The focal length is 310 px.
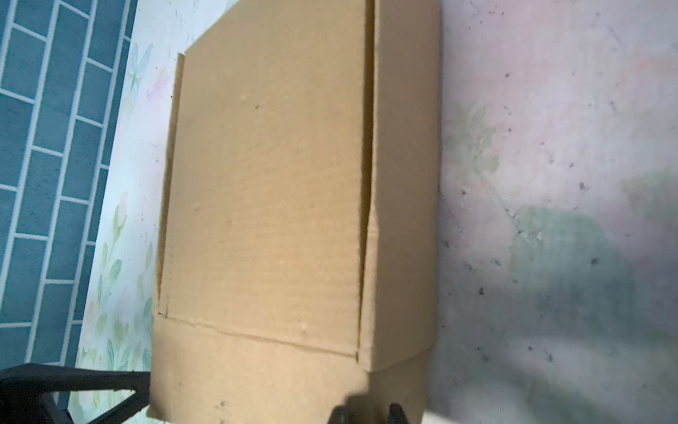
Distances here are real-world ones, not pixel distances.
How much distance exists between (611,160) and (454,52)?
7.9 centimetres

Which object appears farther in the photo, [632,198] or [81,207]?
[81,207]

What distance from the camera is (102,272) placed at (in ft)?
1.565

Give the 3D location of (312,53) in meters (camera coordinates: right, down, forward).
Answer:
(-0.009, -0.054, 0.124)

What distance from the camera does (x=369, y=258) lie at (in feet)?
0.301

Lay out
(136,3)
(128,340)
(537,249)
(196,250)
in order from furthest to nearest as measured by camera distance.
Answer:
(136,3)
(128,340)
(196,250)
(537,249)

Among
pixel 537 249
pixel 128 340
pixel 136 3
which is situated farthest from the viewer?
pixel 136 3

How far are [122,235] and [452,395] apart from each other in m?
0.466

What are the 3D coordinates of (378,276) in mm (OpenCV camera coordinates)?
(12, 18, 91)

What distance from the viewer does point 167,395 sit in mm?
164

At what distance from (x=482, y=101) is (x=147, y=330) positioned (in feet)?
1.199

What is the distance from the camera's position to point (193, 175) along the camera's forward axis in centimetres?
17.4

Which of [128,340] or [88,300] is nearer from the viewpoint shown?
[128,340]

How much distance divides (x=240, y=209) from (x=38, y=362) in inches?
24.11

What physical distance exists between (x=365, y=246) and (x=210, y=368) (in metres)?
0.098

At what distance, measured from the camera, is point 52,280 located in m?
0.530

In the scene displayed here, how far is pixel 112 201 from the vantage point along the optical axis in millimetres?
495

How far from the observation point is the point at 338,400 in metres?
0.090

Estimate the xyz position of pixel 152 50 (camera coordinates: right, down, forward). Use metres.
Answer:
(-0.253, -0.205, 0.475)

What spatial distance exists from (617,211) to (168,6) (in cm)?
53.9

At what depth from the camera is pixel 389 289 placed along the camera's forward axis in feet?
0.311

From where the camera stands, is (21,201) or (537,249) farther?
(21,201)

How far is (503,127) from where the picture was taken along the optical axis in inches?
4.83
